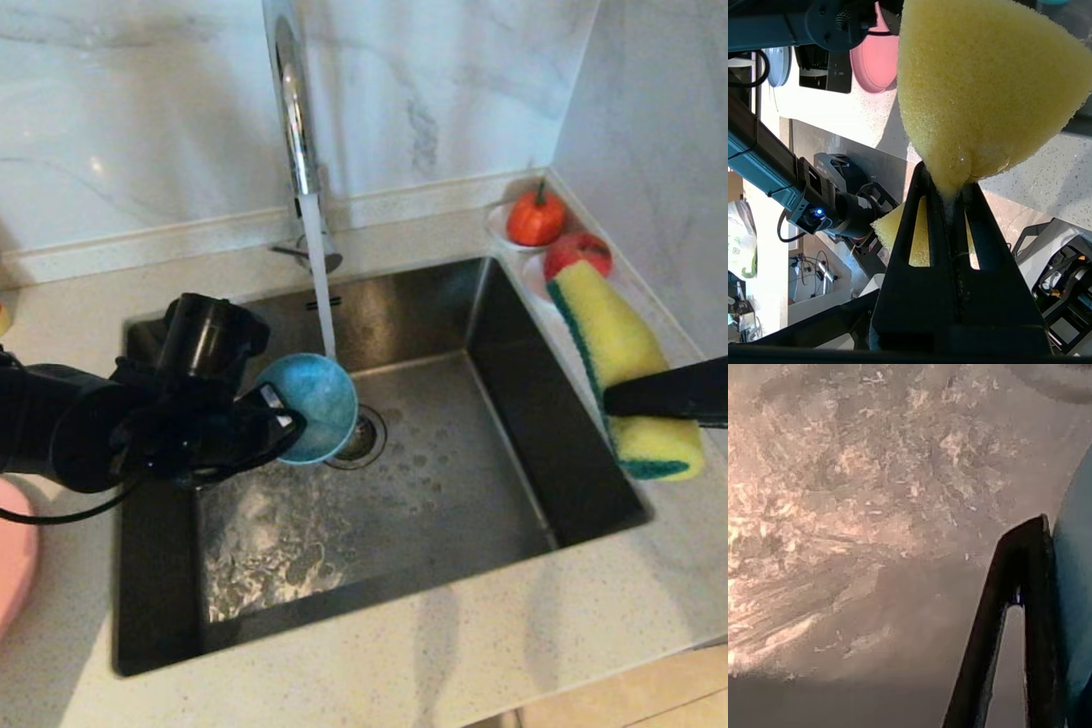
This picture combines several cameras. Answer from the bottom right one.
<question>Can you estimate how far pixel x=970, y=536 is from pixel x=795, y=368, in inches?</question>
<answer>4.5 inches</answer>
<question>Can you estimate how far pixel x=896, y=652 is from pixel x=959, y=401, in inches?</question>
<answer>5.0 inches</answer>
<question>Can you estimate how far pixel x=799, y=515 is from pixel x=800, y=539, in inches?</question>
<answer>0.4 inches</answer>
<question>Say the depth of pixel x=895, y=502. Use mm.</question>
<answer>337 millimetres</answer>
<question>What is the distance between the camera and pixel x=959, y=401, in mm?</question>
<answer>333 millimetres</answer>
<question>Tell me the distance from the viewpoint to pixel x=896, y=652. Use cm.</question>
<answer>35.3 centimetres</answer>
